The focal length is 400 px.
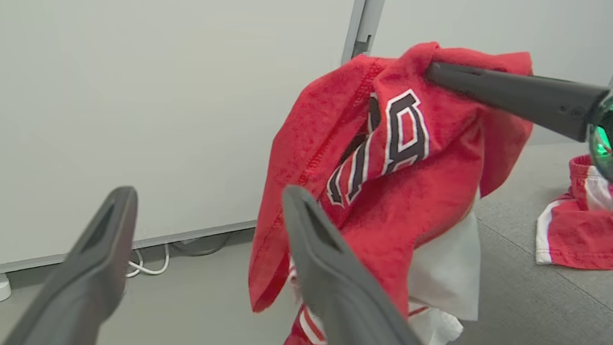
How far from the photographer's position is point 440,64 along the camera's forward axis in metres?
0.236

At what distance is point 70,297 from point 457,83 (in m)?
0.213

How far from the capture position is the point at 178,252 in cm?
87.9

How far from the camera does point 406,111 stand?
0.225 metres

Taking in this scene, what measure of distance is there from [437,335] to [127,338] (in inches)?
22.47

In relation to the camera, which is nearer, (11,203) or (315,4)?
(11,203)

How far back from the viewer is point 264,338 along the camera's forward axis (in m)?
0.726

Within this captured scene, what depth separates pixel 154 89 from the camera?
63.8 centimetres

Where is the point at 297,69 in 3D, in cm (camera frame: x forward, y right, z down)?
(79.2, -2.0, -20.5)

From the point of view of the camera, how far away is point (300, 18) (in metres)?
0.744

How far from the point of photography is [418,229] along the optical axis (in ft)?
0.718

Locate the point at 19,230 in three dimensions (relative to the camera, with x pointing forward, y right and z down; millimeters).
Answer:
(605, -500, 103)

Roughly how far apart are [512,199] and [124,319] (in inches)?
25.66

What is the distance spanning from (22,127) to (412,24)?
79.6cm

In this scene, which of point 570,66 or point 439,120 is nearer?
point 439,120

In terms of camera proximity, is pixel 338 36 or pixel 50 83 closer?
pixel 50 83

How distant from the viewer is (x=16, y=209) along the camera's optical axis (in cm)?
58.7

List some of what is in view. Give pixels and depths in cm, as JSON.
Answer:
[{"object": "lettered garment", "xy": [394, 182], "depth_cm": 23.1}]
